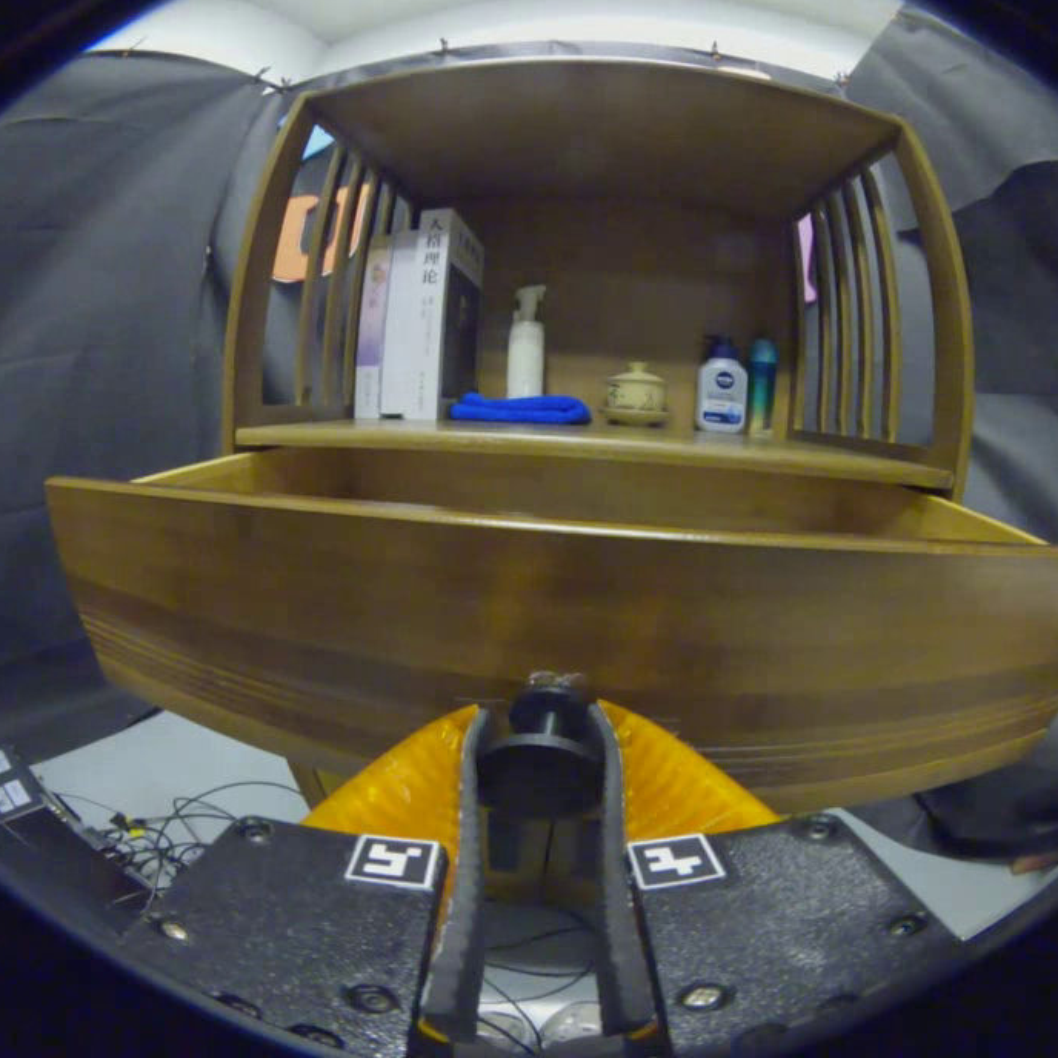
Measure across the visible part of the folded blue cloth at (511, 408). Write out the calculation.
True span ≈ 14.4 cm
Endpoints: (449, 408), (589, 410)
Apparent span = √((589 - 449)² + (410 - 408)²) = 140 px
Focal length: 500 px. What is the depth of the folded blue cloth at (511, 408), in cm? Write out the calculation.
Depth = focal length × true span / apparent span = 500 × 14.4 / 140 = 51.4 cm
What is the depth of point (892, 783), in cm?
14.7
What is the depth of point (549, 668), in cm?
13.8
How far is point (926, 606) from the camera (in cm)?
12.6
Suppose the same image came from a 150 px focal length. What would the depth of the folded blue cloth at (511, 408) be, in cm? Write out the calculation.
Depth = focal length × true span / apparent span = 150 × 14.4 / 140 = 15.4 cm
